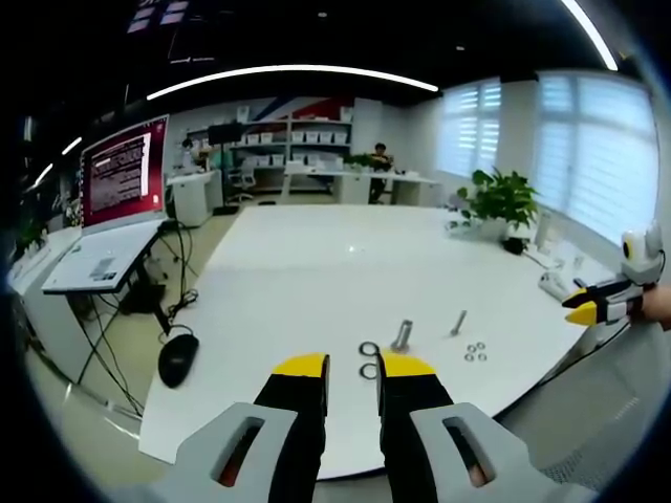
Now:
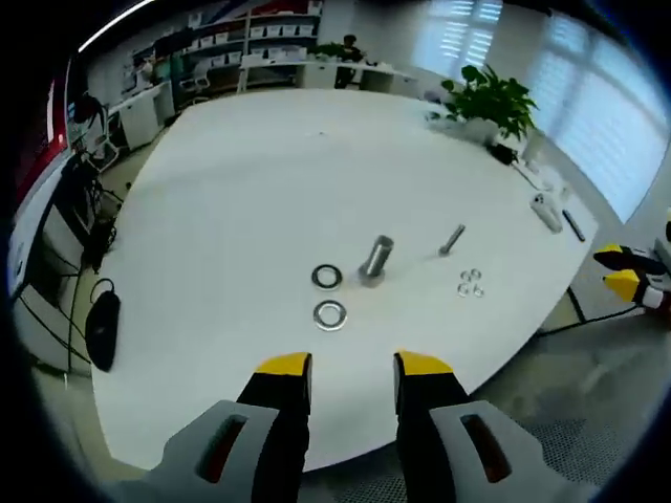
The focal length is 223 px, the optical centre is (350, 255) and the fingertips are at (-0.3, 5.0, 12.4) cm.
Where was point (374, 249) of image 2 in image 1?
[401, 330]
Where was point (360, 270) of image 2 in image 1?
[391, 345]
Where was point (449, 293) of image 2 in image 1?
[458, 360]
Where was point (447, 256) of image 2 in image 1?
[457, 335]
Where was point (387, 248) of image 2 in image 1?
[408, 327]
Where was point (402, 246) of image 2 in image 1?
[421, 329]
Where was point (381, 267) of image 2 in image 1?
[405, 341]
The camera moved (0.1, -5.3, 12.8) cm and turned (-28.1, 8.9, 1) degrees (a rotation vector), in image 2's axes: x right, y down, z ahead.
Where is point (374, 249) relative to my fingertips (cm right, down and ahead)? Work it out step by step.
In image 1: (401, 330)
Lens distortion: too large to triangulate
Depth by eye: about 23.2 cm
Right of the camera = (x - centre x) * depth / focal length = (374 - 350) * 23.2 / 223 = 2.5 cm
Down from the camera = (y - centre y) * depth / focal length = (249 - 255) * 23.2 / 223 = -0.6 cm
From the fingertips = (right, down, depth) - fingertips = (2.5, -0.6, 23.2) - (-0.3, 5.0, 12.4) = (2.8, -5.6, 10.8) cm
Between the fingers? no
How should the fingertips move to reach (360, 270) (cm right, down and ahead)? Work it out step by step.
In image 1: (391, 345)
Lens distortion: too large to triangulate
Depth by eye: about 26.9 cm
Right of the camera = (x - centre x) * depth / focal length = (360 - 350) * 26.9 / 223 = 1.2 cm
Down from the camera = (y - centre y) * depth / focal length = (270 - 255) * 26.9 / 223 = 1.8 cm
From the fingertips = (right, down, depth) - fingertips = (1.2, 1.8, 26.9) - (-0.3, 5.0, 12.4) = (1.5, -3.2, 14.5) cm
Between the fingers? no
